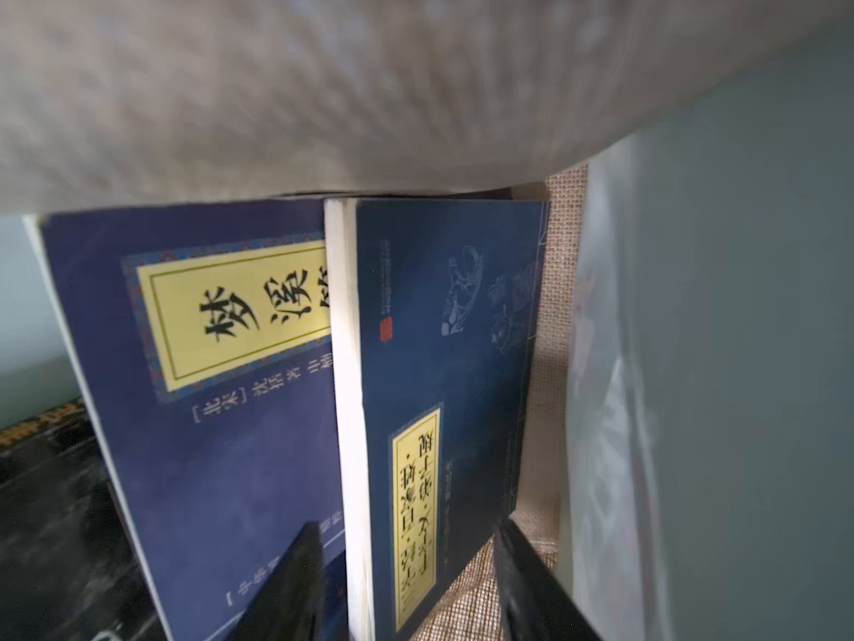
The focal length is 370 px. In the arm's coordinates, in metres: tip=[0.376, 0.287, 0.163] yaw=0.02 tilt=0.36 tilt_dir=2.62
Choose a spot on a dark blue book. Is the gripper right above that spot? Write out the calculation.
Dark blue book: pixel (444, 381)
Spot straight below the gripper: (448, 406)
Gap right in the image: about -0.002 m
Gap up in the image: about 0.010 m
Image right, in the arm's axes = (cos(yaw), sin(yaw)) = (cos(0.02), sin(0.02)) = (1.000, 0.020)
Image up, in the arm's axes = (-sin(yaw), cos(yaw)) = (-0.020, 1.000)
Move = gap right * image right + gap up * image up = -0.002 * (1.000, 0.020) + 0.010 * (-0.020, 1.000) = (-0.002, 0.010) m
Target = tip + move = (0.376, 0.287) + (-0.002, 0.010) = (0.374, 0.297) m
Distance to move = sqrt((-0.002)^2 + 0.010^2) = 0.010 m
Lined up (within 0.02 m)? 0.010 < 0.02, so yes
